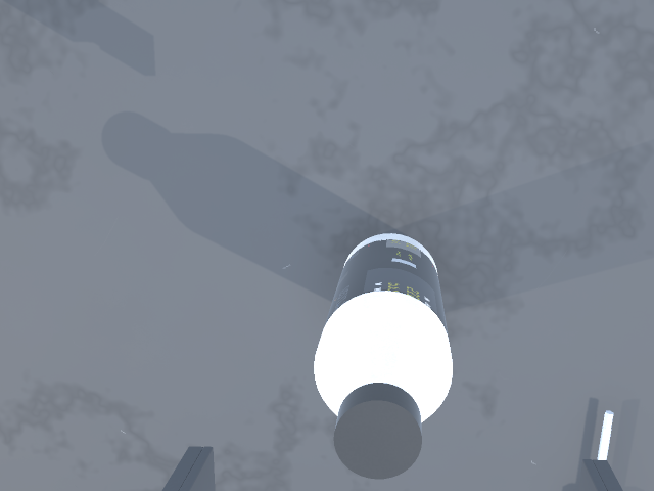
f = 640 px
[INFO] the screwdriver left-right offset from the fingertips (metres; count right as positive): 0.127
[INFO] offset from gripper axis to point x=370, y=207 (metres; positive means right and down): -0.019, -0.031
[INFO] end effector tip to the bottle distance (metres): 0.080
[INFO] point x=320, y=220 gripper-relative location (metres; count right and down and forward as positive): -0.049, -0.023, 0.228
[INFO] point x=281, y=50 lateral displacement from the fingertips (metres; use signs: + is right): -0.068
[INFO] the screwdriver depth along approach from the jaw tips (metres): 0.218
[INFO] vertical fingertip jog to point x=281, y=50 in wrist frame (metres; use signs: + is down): -0.119
